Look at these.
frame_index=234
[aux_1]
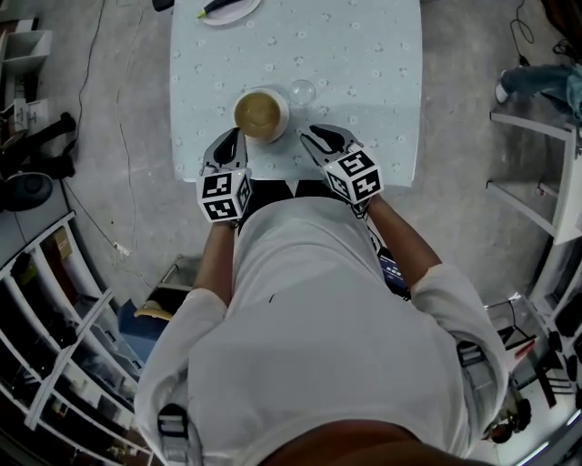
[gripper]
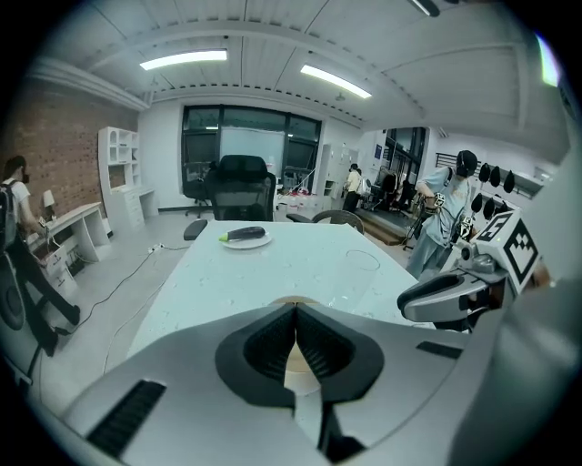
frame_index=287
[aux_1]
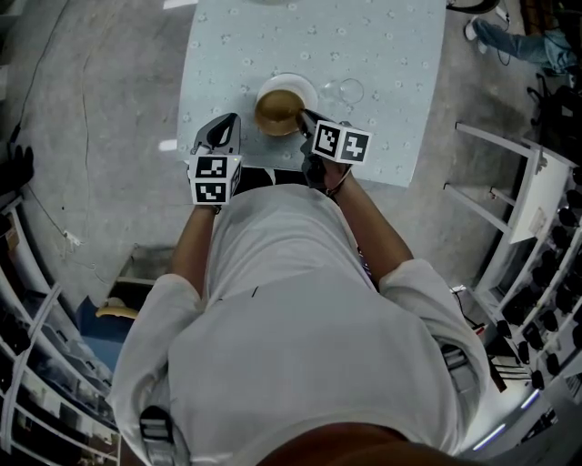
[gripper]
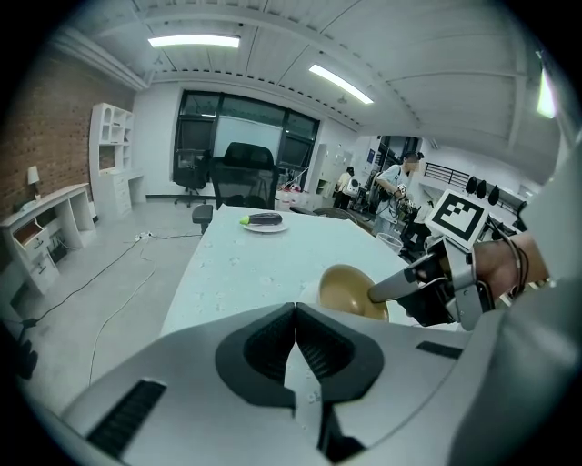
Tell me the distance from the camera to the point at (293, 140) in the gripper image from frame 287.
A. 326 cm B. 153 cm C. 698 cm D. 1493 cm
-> A
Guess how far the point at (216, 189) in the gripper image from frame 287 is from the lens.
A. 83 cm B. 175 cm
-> A
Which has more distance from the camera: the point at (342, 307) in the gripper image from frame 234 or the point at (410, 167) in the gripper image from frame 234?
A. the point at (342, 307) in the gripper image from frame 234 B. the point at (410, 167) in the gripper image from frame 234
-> B
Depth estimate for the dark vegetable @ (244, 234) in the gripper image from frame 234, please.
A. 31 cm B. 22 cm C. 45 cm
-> C
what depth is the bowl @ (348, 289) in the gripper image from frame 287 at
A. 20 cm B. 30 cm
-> A
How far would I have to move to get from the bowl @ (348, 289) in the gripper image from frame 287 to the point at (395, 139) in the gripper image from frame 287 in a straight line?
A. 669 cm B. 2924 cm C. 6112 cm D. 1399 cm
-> A
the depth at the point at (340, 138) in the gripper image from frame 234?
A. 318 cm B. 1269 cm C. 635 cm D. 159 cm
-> A
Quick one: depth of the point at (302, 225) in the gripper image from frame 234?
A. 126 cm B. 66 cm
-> B
